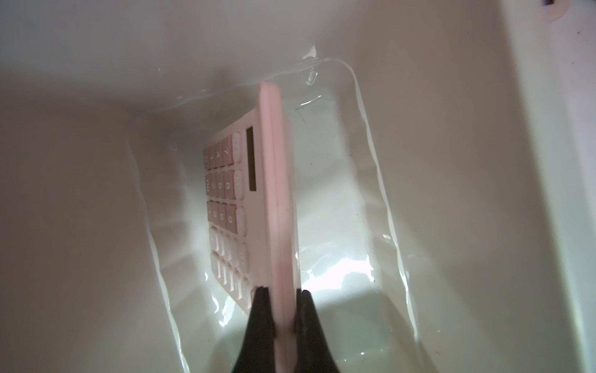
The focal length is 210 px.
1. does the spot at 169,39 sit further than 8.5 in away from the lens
No.
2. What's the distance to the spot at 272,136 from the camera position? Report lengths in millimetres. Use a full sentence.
The spot at 272,136 is at a depth of 77 mm.
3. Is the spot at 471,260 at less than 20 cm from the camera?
Yes.
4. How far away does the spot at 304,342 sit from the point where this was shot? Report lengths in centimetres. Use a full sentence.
The spot at 304,342 is at a depth of 6.6 cm.
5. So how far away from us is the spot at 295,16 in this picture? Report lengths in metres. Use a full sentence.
Along the camera's viewing axis, the spot at 295,16 is 0.107 m out.
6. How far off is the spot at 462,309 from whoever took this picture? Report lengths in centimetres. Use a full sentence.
The distance between the lens and the spot at 462,309 is 10.8 cm.
